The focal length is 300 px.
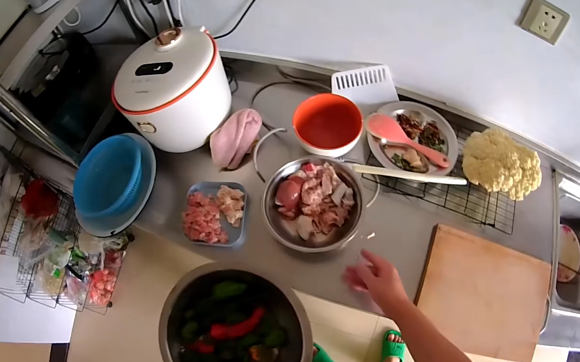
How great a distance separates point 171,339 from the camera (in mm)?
460

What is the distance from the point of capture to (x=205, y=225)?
608mm

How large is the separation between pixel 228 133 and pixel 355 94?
31.2 cm

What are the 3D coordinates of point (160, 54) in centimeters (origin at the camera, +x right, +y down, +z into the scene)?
(-28.1, -27.5, 55.1)

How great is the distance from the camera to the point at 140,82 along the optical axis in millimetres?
525

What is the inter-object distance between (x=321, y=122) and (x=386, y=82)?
202mm

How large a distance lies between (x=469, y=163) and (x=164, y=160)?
29.45 inches

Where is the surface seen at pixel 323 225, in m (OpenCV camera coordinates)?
(0.067, 0.091, 0.600)

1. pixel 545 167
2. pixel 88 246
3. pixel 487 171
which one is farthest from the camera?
pixel 88 246

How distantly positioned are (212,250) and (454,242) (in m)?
0.533

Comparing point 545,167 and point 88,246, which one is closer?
point 545,167

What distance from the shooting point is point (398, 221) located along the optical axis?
704 mm

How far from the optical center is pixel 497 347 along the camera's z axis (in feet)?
1.475

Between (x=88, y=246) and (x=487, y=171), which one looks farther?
(x=88, y=246)

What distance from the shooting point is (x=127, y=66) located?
0.559 metres

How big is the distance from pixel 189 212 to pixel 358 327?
3.236 feet

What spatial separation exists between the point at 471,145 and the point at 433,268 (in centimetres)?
29.8

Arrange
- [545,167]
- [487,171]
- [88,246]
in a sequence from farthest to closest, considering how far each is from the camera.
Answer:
[88,246], [545,167], [487,171]

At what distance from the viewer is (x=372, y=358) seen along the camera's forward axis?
1.077m

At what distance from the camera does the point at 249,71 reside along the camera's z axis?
2.824ft

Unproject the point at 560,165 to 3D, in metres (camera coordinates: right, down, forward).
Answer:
(0.826, -0.072, 0.627)

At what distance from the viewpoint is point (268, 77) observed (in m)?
0.842
